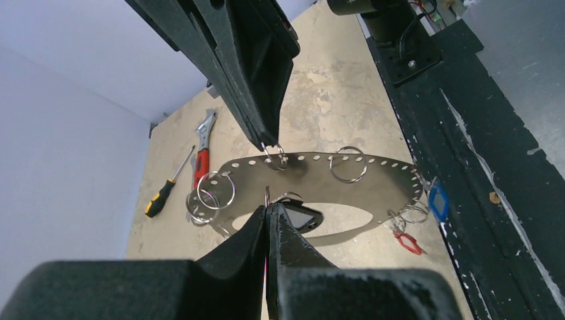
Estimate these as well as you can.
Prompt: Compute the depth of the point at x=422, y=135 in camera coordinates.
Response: 35.6 centimetres

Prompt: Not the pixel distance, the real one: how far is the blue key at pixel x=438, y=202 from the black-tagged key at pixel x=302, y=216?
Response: 21.9 centimetres

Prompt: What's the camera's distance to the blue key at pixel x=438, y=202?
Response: 31.2 centimetres

